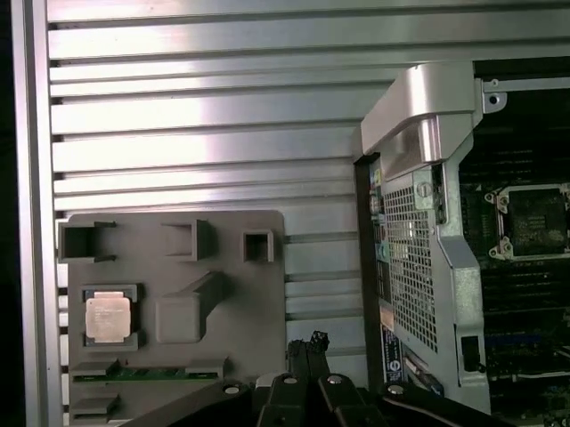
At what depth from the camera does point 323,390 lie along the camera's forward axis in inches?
4.31

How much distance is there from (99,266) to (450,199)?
1.075 feet

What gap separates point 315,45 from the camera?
0.371 metres

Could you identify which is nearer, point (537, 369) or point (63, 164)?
point (537, 369)

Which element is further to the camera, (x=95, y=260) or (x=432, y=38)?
(x=432, y=38)

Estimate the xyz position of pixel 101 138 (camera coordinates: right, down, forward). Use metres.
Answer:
(-0.192, -0.084, 0.368)

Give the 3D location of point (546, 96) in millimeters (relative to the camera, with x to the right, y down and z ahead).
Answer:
(166, -77, 220)

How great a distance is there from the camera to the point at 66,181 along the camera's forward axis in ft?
1.197

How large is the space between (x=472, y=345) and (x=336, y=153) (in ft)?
0.746

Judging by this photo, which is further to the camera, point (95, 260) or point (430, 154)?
point (95, 260)

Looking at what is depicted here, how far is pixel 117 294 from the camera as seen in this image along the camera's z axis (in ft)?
1.122

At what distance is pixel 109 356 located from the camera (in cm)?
35.3

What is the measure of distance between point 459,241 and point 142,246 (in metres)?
0.289

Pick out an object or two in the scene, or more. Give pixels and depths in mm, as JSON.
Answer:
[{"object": "cpu", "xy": [108, 313], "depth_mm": 339}, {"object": "fixture", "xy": [259, 294], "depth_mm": 359}, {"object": "memory stick", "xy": [134, 374], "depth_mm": 335}]

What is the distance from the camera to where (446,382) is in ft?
0.698

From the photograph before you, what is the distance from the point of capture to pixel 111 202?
14.35 inches

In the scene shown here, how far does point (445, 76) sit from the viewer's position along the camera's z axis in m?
0.201
